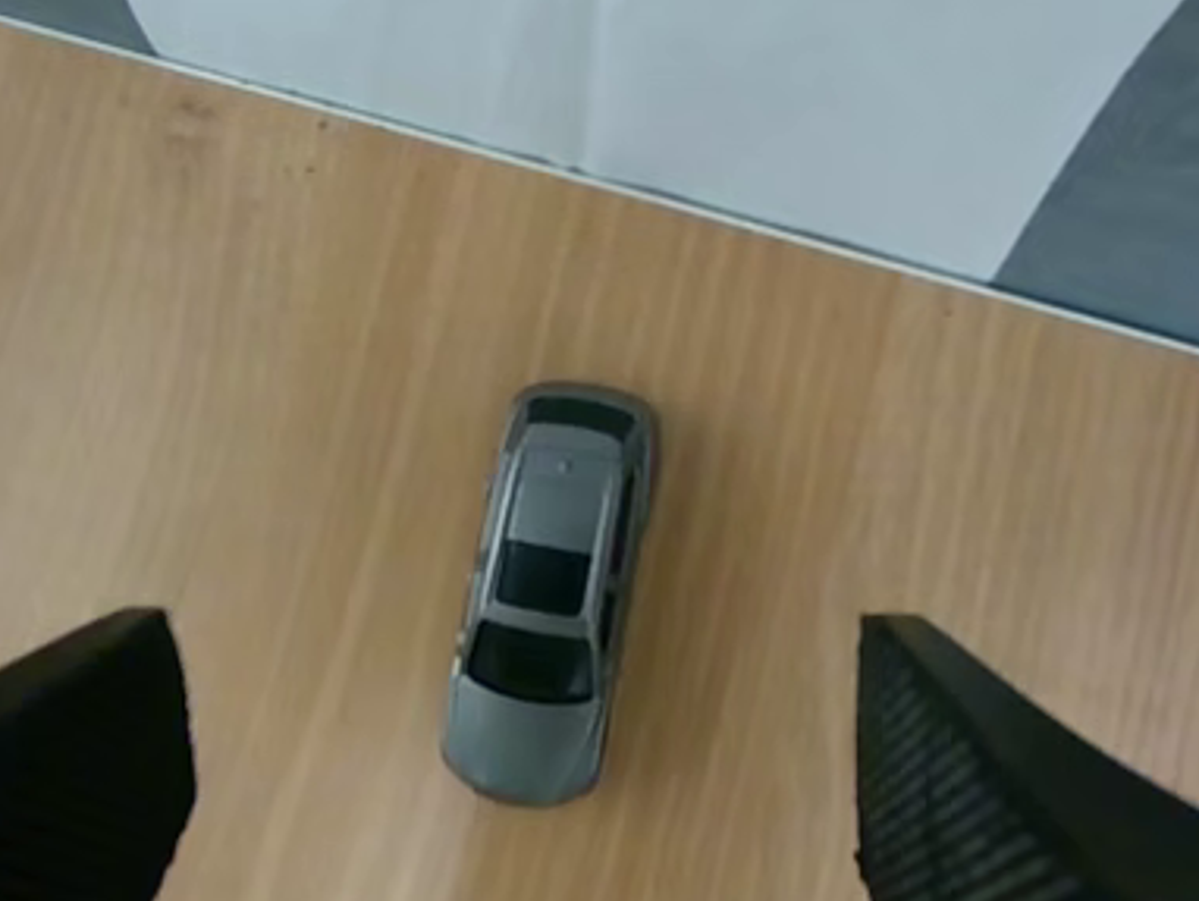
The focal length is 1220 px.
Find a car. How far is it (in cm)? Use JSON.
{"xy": [575, 459], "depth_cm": 19.0}
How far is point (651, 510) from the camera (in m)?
0.210
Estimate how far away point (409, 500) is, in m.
0.209
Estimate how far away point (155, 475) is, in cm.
20.9
